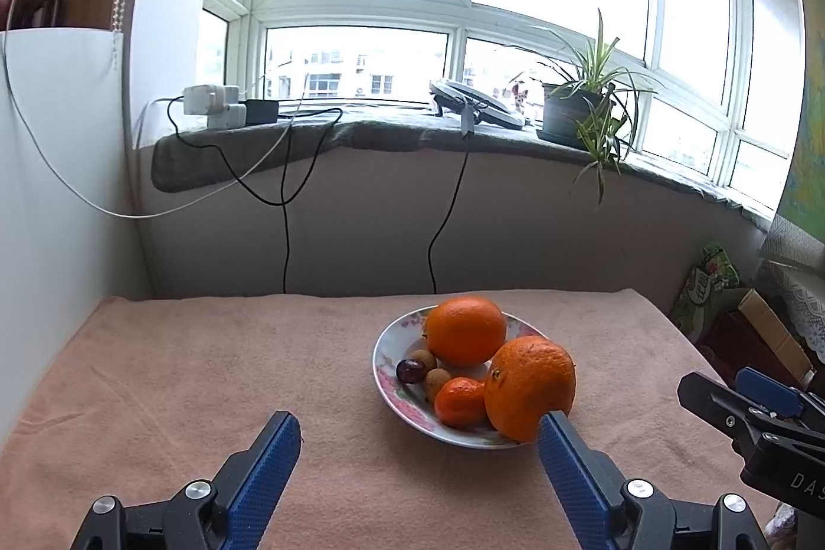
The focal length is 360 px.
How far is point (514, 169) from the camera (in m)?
0.525
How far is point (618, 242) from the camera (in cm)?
64.5
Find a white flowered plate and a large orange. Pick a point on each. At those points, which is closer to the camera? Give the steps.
White flowered plate: pixel (401, 337), depth ≈ 34.2 cm
Large orange: pixel (529, 380), depth ≈ 21.7 cm
Compare the depths: 21.7 < 34.2
Closer: large orange
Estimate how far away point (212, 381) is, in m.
0.296
